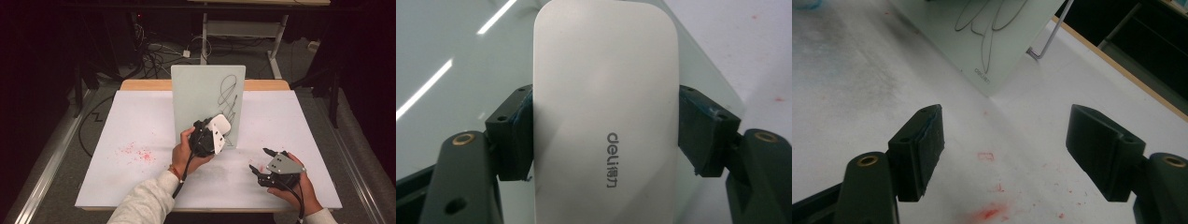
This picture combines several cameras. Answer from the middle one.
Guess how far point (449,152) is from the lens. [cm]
6.4 cm.
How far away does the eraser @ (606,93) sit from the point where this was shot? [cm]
8.7 cm.
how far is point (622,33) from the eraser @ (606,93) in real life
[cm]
2.7 cm.
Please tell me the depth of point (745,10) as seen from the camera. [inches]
8.4 in.
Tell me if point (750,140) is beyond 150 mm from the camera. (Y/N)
N.
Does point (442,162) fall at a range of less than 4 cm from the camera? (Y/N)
N.
